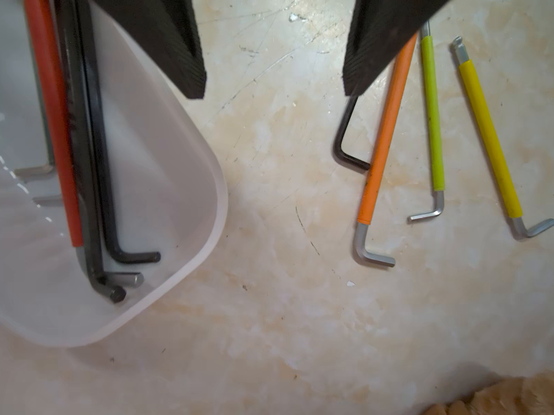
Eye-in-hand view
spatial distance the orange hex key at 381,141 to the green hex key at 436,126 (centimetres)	5.1
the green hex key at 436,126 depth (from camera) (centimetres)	20.2
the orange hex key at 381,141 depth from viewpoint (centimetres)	20.1
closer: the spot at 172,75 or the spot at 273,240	spot at 172,75
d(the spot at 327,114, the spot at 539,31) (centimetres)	19.8
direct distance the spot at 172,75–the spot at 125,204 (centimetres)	16.1
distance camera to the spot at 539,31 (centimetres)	20.1
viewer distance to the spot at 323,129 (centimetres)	20.4
